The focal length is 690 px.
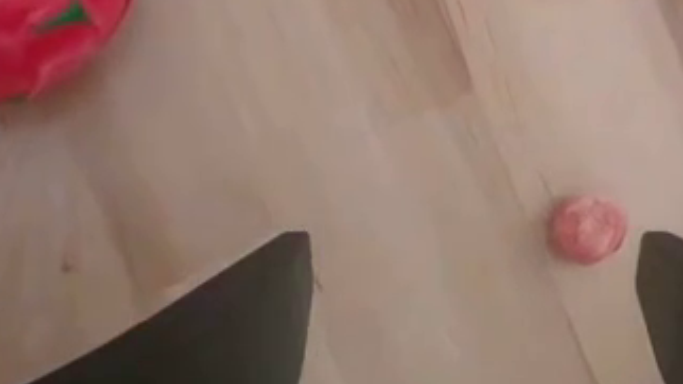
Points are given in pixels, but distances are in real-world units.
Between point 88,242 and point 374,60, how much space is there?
0.113 m

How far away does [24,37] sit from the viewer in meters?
0.175

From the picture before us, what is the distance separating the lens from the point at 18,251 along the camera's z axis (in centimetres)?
21.0

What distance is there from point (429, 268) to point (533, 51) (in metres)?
0.100

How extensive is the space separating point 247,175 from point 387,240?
0.179ft

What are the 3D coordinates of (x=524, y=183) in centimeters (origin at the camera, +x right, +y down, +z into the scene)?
(7.4, -0.3, 26.8)

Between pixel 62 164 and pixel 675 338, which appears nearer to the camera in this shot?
pixel 675 338

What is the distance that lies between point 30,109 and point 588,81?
21.1cm

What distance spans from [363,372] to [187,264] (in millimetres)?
70

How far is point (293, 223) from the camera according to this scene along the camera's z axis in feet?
0.777

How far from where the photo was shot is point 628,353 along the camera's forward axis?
0.278m

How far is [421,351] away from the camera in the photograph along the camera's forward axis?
0.249 metres

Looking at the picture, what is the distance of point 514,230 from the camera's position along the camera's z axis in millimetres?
265

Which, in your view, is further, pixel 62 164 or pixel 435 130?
pixel 435 130

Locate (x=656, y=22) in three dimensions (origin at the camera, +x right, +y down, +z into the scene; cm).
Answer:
(14.6, -7.8, 29.9)

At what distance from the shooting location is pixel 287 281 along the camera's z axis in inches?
3.77

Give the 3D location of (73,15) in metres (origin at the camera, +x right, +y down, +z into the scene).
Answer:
(-0.067, -0.045, 0.179)

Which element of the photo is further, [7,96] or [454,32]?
[454,32]

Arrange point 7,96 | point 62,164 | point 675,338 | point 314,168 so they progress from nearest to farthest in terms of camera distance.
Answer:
point 675,338 < point 7,96 < point 62,164 < point 314,168

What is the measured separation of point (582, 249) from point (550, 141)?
46mm

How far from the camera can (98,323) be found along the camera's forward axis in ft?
0.709

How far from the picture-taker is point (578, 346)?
0.270m

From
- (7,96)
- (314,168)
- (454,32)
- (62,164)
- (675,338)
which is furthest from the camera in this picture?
(454,32)
